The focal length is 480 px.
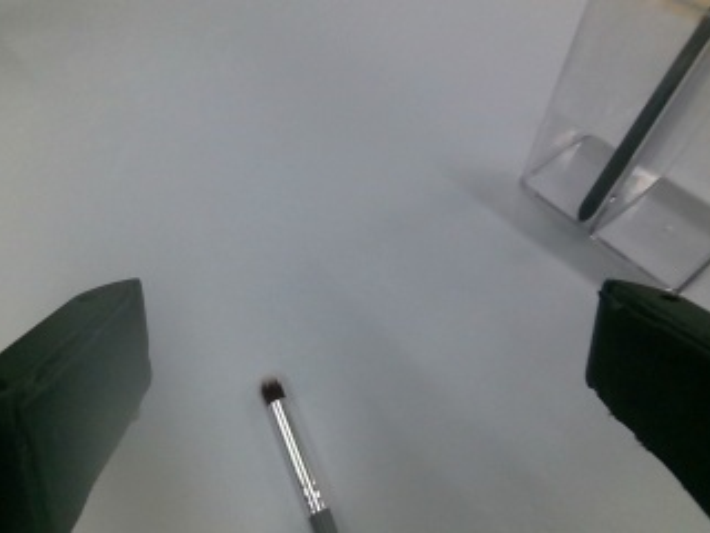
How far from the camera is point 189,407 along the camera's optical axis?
18.0cm

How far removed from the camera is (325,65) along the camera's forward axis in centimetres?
29.9

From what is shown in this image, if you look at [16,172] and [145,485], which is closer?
[145,485]

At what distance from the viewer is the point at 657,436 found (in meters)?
0.08

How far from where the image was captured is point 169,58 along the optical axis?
30.5 centimetres

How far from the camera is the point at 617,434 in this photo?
0.17 meters

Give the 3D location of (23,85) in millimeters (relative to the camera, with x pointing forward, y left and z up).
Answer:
(292, 211, 115)

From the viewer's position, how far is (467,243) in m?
0.22

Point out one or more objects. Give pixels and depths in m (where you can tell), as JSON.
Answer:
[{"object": "makeup brush", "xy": [298, 458], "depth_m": 0.169}, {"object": "clear organizer", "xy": [675, 167]}]

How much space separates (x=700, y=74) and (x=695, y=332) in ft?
0.40

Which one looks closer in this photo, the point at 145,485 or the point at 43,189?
the point at 145,485

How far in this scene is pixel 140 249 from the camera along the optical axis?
8.70 inches

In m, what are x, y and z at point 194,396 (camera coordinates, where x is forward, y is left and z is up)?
(0.182, 0.062, -0.050)

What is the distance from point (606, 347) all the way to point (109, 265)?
20.4cm

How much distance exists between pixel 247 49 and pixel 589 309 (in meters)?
0.25

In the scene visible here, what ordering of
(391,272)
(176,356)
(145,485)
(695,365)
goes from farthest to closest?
(391,272) → (176,356) → (145,485) → (695,365)

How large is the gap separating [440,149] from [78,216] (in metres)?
0.19

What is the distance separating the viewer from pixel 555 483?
166 mm
